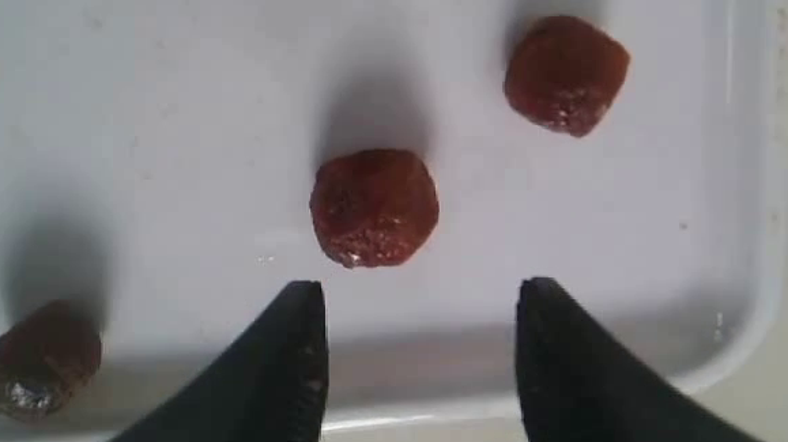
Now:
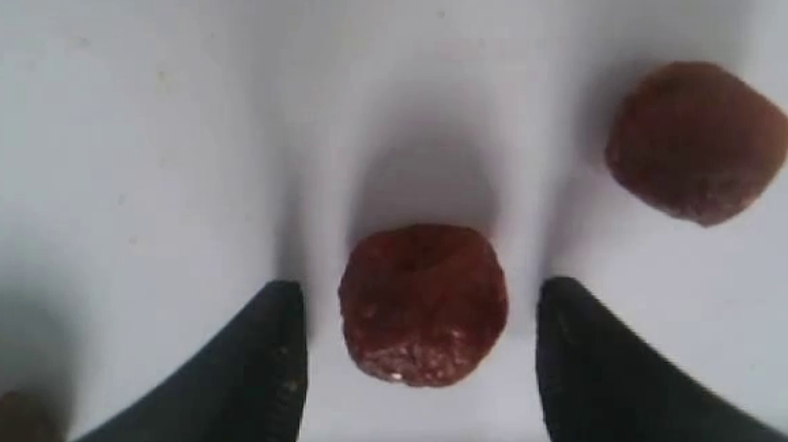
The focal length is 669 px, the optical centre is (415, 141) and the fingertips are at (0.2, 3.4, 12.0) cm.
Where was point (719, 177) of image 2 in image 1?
[579, 97]
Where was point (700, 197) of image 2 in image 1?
[568, 114]
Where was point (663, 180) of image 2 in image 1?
[542, 102]
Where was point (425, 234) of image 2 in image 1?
[374, 156]
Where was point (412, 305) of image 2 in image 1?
[363, 202]
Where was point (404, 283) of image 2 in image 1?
[358, 186]
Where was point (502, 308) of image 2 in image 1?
[434, 208]
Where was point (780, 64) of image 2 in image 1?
[628, 19]
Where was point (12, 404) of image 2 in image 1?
[59, 306]
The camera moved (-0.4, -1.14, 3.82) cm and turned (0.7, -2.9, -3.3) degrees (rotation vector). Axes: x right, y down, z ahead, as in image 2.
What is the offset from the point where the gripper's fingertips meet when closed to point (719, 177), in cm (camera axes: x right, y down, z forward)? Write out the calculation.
In image 1: (579, 97)
Lens distortion: small
Without the rotation = (579, 97) rotated by (-0.7, 2.9, 3.3) degrees = (617, 115)
Parallax in x = 617 − 719 = -102 px
Pixels from centre = 617 − 415 = 202 px
Depth = (focal length × move right − pixels from centre × move ahead) ÷ parallax = (669 × (-0.4) − 202 × 3.82) ÷ (-102) = (-267.6 − 771.64) ÷ (-102) = -1039.24 ÷ (-102) = 10.2 cm
Right of the camera = (x − centre x) × depth ÷ focal length = (719 − 415) × 10.2 ÷ 669 = 4.6 cm
Down from the camera = (y − centre y) × depth ÷ focal length = (177 − 141) × 10.2 ÷ 669 = 0.5 cm
Offset = (right, down, depth) − fingertips = (4.6, 0.5, 10.2) − (0.2, 3.4, 12.0) = (4.4, -2.9, -1.8) cm
Between the fingers? no
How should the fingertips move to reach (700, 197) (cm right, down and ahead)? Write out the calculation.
In image 1: (568, 114)
Lens distortion: small
Without the rotation = (568, 114) rotated by (-0.7, 2.9, 3.3) degrees = (605, 132)
Parallax in x = 605 − 700 = -95 px
Pixels from centre = 605 − 415 = 190 px
Depth = (focal length × move right − pixels from centre × move ahead) ÷ parallax = (669 × (-0.4) − 190 × 3.82) ÷ (-95) = (-267.6 − 725.8) ÷ (-95) = -993.4 ÷ (-95) = 10.5 cm
Right of the camera = (x − centre x) × depth ÷ focal length = (700 − 415) × 10.5 ÷ 669 = 4.5 cm
Down from the camera = (y − centre y) × depth ÷ focal length = (197 − 141) × 10.5 ÷ 669 = 0.9 cm
Offset = (right, down, depth) − fingertips = (4.5, 0.9, 10.5) − (0.2, 3.4, 12.0) = (4.3, -2.5, -1.5) cm
Between the fingers? no
